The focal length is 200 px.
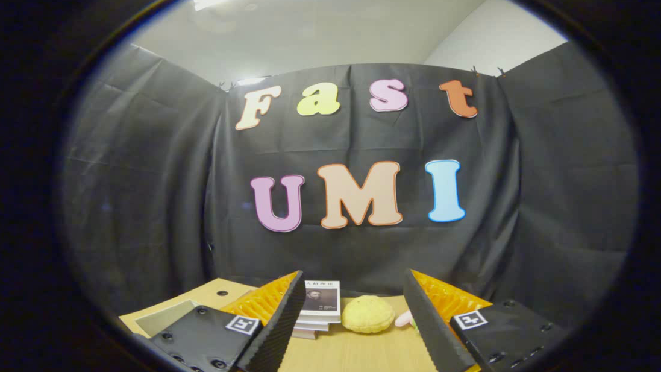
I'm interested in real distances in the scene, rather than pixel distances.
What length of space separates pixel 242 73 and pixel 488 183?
2296mm

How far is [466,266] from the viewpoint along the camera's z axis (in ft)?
2.174

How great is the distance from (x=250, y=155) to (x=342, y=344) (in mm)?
1133

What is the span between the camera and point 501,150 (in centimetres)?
67.4

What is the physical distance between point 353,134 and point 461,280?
97.2 centimetres

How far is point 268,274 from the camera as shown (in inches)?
37.47

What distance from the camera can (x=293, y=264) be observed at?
935 millimetres

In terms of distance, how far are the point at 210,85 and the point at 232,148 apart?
28.95 inches

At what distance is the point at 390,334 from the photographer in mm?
409

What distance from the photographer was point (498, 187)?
26.33 inches

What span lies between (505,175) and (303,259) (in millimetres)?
1115

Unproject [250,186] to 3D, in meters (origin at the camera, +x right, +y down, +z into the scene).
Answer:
(-0.459, -0.001, 1.067)

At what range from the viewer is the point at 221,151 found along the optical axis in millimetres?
1150

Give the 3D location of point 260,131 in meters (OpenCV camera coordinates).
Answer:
(-0.433, -0.384, 1.119)

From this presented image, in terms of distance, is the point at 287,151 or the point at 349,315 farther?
the point at 287,151

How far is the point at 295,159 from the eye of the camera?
1020 millimetres

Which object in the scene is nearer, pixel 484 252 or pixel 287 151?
pixel 484 252

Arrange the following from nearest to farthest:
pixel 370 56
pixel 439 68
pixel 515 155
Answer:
pixel 515 155 < pixel 439 68 < pixel 370 56

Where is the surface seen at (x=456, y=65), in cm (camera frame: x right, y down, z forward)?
(95.2, -115.7, 105.3)

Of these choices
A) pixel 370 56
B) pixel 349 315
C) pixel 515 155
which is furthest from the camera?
pixel 370 56

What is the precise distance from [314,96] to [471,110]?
898 mm

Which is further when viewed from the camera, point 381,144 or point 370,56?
point 370,56

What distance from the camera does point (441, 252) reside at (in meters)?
0.719
